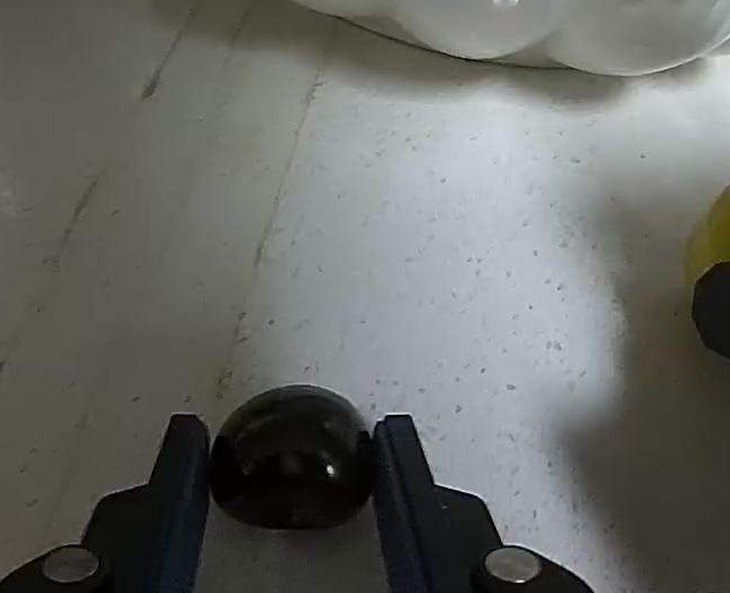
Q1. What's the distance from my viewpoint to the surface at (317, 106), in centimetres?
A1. 19.9 centimetres

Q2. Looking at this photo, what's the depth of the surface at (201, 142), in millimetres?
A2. 186 millimetres

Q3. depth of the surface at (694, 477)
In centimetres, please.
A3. 14.2 centimetres

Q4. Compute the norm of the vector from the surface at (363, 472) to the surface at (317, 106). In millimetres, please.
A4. 118 millimetres

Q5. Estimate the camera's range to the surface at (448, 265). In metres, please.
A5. 0.169 metres

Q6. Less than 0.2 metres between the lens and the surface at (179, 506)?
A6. Yes

